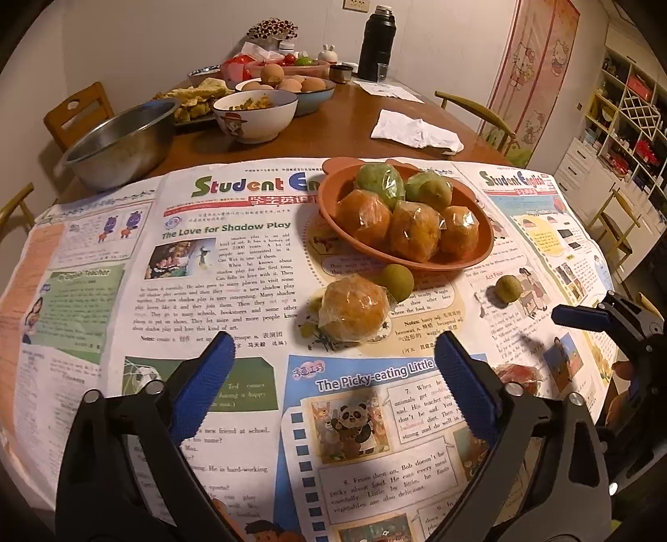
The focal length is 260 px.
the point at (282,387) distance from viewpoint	130 mm
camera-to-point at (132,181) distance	234 mm
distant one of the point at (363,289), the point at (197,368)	the point at (363,289)
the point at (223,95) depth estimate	384 mm
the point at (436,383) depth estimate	138 mm
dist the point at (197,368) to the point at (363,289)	93 mm
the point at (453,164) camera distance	328 mm
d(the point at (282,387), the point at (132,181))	299 mm
